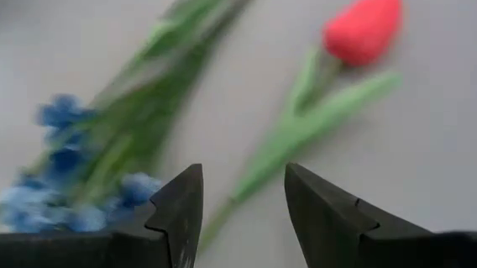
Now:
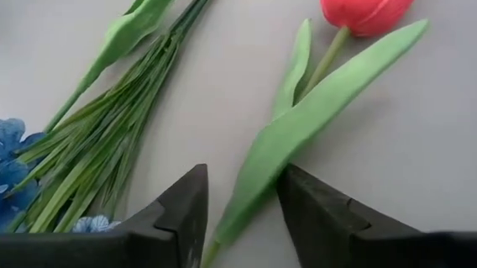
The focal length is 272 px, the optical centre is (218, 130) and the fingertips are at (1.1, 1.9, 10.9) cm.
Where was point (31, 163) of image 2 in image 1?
[87, 130]
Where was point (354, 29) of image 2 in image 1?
[346, 62]
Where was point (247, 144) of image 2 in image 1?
[256, 138]
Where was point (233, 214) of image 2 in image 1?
[243, 183]
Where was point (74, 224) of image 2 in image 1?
[124, 179]
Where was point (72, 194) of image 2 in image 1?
[122, 157]
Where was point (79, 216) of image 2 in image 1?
[128, 173]
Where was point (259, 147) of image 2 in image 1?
[266, 143]
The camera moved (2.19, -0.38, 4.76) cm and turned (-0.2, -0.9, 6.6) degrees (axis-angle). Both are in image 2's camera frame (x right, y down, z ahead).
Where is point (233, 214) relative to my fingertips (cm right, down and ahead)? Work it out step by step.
Same point in image 1: (243, 183)
Lens distortion: small
Without the rotation = (243, 183) rotated by (0.2, 0.9, -6.6) degrees = (253, 179)
Disparity in y = 179 - 214 = -35 px
Pixels from centre = 179 - 130 = 49 px
Depth = (focal length × move down - pixels from centre × move ahead) / disparity = (272 × (-0.38) - 49 × 4.76) / (-35) = (-103.36 - 233.24) / (-35) = -336.6 / (-35) = 9.6 cm
Right of the camera = (x - centre x) × depth / focal length = (233 - 218) × 9.6 / 272 = 0.5 cm
Down from the camera = (y - centre y) × depth / focal length = (214 - 130) × 9.6 / 272 = 3.0 cm
From the fingertips = (right, down, depth) - fingertips = (0.5, 3.0, 9.6) - (1.1, 1.9, 10.9) = (-0.6, 1.1, -1.3) cm
Between the fingers? yes
